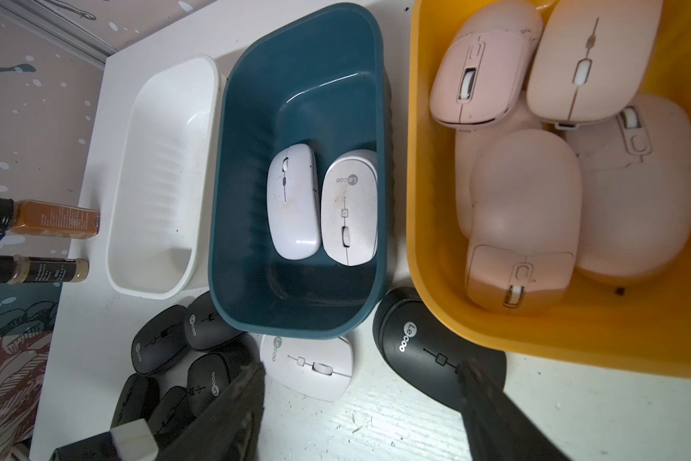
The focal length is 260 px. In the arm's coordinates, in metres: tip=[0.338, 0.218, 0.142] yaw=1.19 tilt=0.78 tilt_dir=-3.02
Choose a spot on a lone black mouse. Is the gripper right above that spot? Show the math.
Lone black mouse: at (420, 343)
Going straight down, the gripper lands at: (423, 332)
Offset right in the image ≈ -0.002 m
Offset up in the image ≈ -0.007 m
Image right, in the arm's axes = (cos(yaw), sin(yaw)) = (cos(1.19), sin(1.19)) = (0.372, 0.928)
Image up, in the arm's axes = (-sin(yaw), cos(yaw)) = (-0.928, 0.372)
Move = offset right * image right + offset up * image up = -0.002 * (0.372, 0.928) + (-0.007) * (-0.928, 0.372) = (0.006, -0.004) m
New position = tip + move = (0.338, 0.218) + (0.006, -0.004) = (0.344, 0.214) m
Distance to move = sqrt(0.006^2 + (-0.004)^2) = 0.007 m
Lined up (within 0.02 m)? 0.007 < 0.02, so yes
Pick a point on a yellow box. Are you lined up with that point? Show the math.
Yellow box: at (435, 312)
Going straight down, the gripper lands at: (423, 332)
Offset right in the image ≈ 0.015 m
Offset up in the image ≈ 0.017 m
Image right, in the arm's axes = (cos(yaw), sin(yaw)) = (cos(1.19), sin(1.19)) = (0.372, 0.928)
Image up, in the arm's axes = (-sin(yaw), cos(yaw)) = (-0.928, 0.372)
Move = offset right * image right + offset up * image up = 0.015 * (0.372, 0.928) + 0.017 * (-0.928, 0.372) = (-0.010, 0.020) m
New position = tip + move = (0.338, 0.218) + (-0.010, 0.020) = (0.328, 0.238) m
Distance to move = sqrt((-0.010)^2 + 0.020^2) = 0.022 m
Lined up (within 0.02 m)? 0.022 >= 0.02, so no
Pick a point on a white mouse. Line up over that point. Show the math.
White mouse: at (311, 365)
Going straight down, the gripper lands at: (423, 332)
Offset right in the image ≈ -0.096 m
Offset up in the image ≈ -0.033 m
Image right, in the arm's axes = (cos(yaw), sin(yaw)) = (cos(1.19), sin(1.19)) = (0.372, 0.928)
Image up, in the arm's axes = (-sin(yaw), cos(yaw)) = (-0.928, 0.372)
Move = offset right * image right + offset up * image up = -0.096 * (0.372, 0.928) + (-0.033) * (-0.928, 0.372) = (-0.005, -0.101) m
New position = tip + move = (0.338, 0.218) + (-0.005, -0.101) = (0.333, 0.117) m
Distance to move = sqrt((-0.005)^2 + (-0.101)^2) = 0.101 m
Lined up already (within 0.02 m)? 0.101 >= 0.02, so no
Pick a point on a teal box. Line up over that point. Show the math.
Teal box: at (243, 132)
Going straight down, the gripper lands at: (423, 332)
Offset right in the image ≈ -0.172 m
Offset up in the image ≈ 0.170 m
Image right, in the arm's axes = (cos(yaw), sin(yaw)) = (cos(1.19), sin(1.19)) = (0.372, 0.928)
Image up, in the arm's axes = (-sin(yaw), cos(yaw)) = (-0.928, 0.372)
Move = offset right * image right + offset up * image up = -0.172 * (0.372, 0.928) + 0.170 * (-0.928, 0.372) = (-0.222, -0.096) m
New position = tip + move = (0.338, 0.218) + (-0.222, -0.096) = (0.116, 0.122) m
Distance to move = sqrt((-0.222)^2 + (-0.096)^2) = 0.242 m
Lined up already (within 0.02 m)? 0.242 >= 0.02, so no
